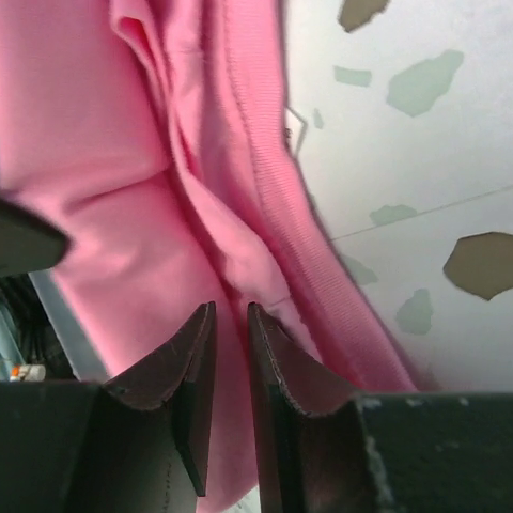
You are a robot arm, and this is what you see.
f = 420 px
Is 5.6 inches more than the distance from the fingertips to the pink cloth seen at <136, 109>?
yes
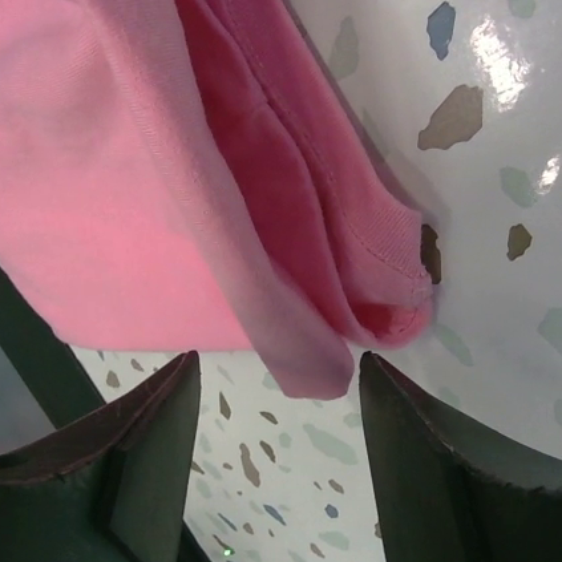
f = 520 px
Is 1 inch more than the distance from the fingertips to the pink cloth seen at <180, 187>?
no
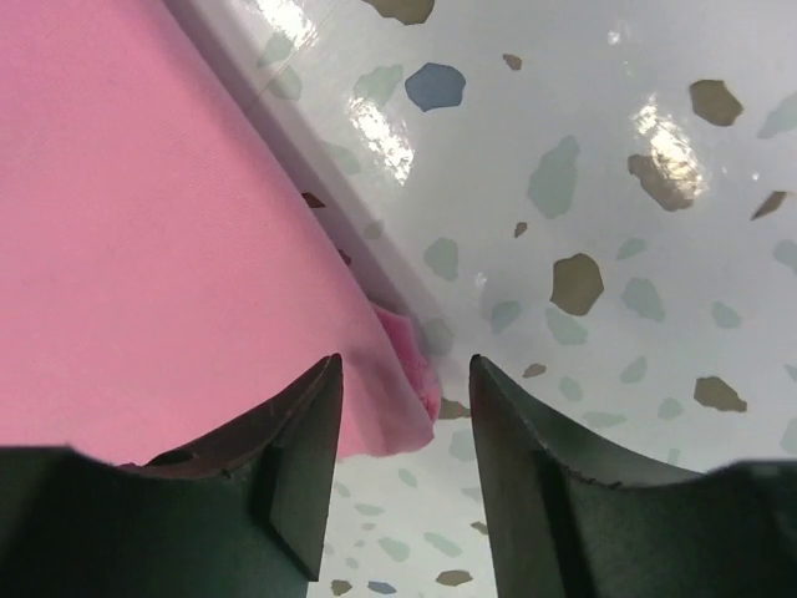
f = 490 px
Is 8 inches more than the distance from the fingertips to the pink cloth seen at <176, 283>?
yes
